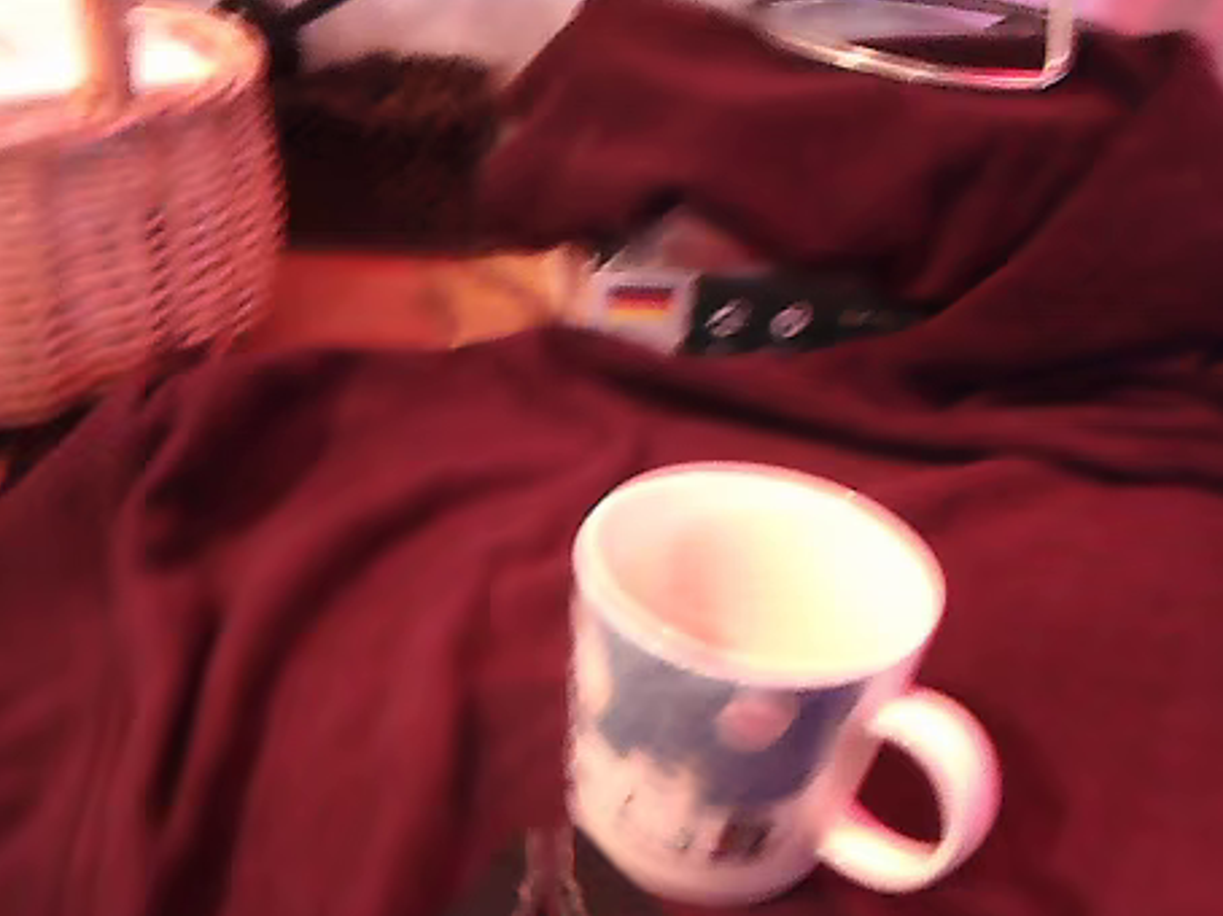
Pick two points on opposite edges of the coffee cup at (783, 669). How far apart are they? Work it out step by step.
Physical size ≈ 10.6 cm
Edges: (783, 470), (783, 890)
Size in pixels = 890 − 470 = 420 px
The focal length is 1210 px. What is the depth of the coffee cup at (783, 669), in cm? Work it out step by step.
Depth = focal length × physical size ÷ size in pixels = 1210 × 10.6 ÷ 420 = 30.5 cm
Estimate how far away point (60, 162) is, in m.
0.393
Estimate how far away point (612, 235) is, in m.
0.482
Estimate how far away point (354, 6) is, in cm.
62.6
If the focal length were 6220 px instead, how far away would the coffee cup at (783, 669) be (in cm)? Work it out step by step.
Depth = focal length × physical size ÷ size in pixels = 6220 × 10.6 ÷ 420 = 157.0 cm
